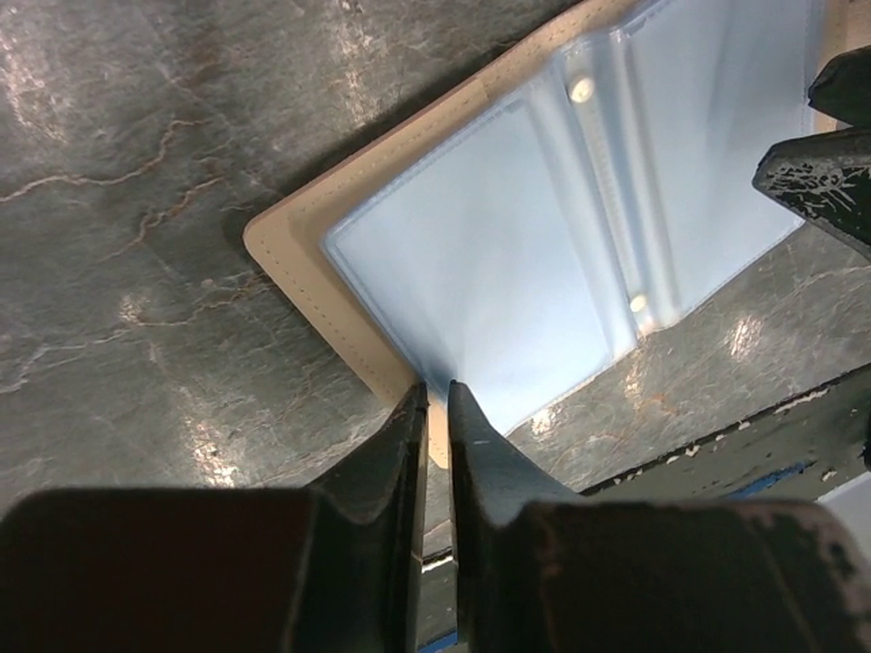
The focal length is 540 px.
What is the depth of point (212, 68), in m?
0.092
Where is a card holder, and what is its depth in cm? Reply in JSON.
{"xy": [573, 223], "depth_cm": 13.8}
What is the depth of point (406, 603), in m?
0.070
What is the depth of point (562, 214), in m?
0.135
